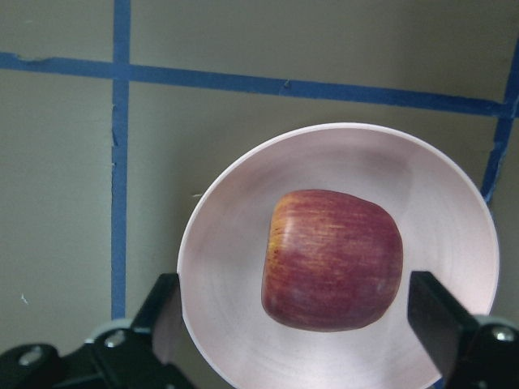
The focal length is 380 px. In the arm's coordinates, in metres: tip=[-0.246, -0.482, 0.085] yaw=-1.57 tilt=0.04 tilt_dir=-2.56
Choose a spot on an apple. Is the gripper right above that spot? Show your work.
Apple: pixel (334, 258)
Where the gripper would land: (291, 268)
Error right in the picture ≈ 0.020 m
Error up in the picture ≈ 0.005 m
Picture right, in the arm's axes = (cos(yaw), sin(yaw)) = (cos(-1.57), sin(-1.57)) = (0.001, -1.000)
Picture up, in the arm's axes = (-sin(yaw), cos(yaw)) = (1.000, 0.001)
Move = error right × picture right + error up × picture up = 0.020 × (0.001, -1.000) + 0.005 × (1.000, 0.001) = (0.005, -0.020) m
New position = tip + move = (-0.246, -0.482) + (0.005, -0.020) = (-0.241, -0.502) m
Distance to move = √(0.005² + (-0.020)²) = 0.021 m
Lined up (within 0.02 m)? 0.021 ≥ 0.02, so no
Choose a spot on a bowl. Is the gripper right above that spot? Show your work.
Bowl: pixel (377, 164)
Where the gripper would land: (291, 268)
Error right in the picture ≈ 0.057 m
Error up in the picture ≈ 0.037 m
Picture right, in the arm's axes = (cos(yaw), sin(yaw)) = (cos(-1.57), sin(-1.57)) = (0.001, -1.000)
Picture up, in the arm's axes = (-sin(yaw), cos(yaw)) = (1.000, 0.001)
Move = error right × picture right + error up × picture up = 0.057 × (0.001, -1.000) + 0.037 × (1.000, 0.001) = (0.037, -0.057) m
New position = tip + move = (-0.246, -0.482) + (0.037, -0.057) = (-0.209, -0.539) m
Distance to move = √(0.037² + (-0.057)²) = 0.068 m
Lined up (within 0.02 m)? 0.068 ≥ 0.02, so no
